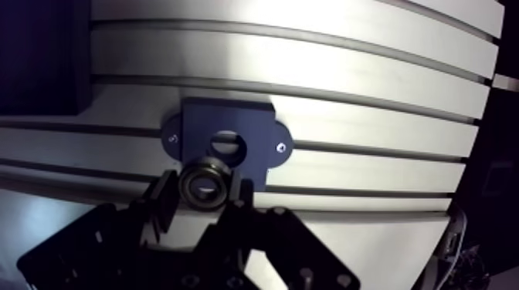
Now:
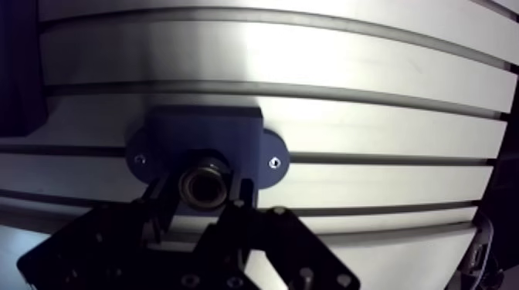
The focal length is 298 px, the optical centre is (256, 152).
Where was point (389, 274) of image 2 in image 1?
[372, 251]
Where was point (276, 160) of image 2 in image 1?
[282, 145]
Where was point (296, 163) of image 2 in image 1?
[298, 149]
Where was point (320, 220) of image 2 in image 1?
[314, 199]
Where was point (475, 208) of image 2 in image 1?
[449, 200]
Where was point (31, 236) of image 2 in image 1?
[62, 205]
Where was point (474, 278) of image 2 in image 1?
[449, 263]
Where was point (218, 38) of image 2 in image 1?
[242, 48]
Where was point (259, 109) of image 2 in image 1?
[271, 104]
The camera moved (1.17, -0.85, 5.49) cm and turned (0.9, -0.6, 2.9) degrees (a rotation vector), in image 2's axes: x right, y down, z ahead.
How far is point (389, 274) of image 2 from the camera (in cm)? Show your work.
Match in image 1: (372, 251)
Lens distortion: too large to triangulate
Depth by eye ~ 26.8 cm
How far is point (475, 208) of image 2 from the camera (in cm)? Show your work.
Match in image 1: (449, 200)
Lens distortion: too large to triangulate
Depth by eye ~ 25.9 cm
